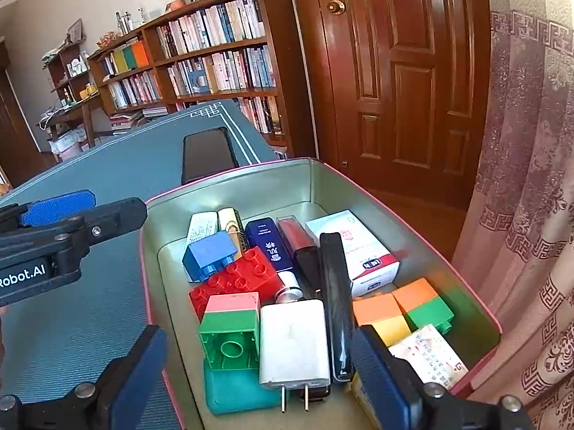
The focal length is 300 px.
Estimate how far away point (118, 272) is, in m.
0.290
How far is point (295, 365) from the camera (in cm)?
14.7
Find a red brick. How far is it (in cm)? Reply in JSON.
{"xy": [236, 279], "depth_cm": 20.1}
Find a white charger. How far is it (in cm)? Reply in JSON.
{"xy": [294, 347], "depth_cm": 15.3}
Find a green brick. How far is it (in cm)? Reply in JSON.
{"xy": [228, 332], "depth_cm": 15.5}
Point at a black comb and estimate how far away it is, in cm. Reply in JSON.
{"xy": [335, 303], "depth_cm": 17.4}
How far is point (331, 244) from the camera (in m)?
0.198
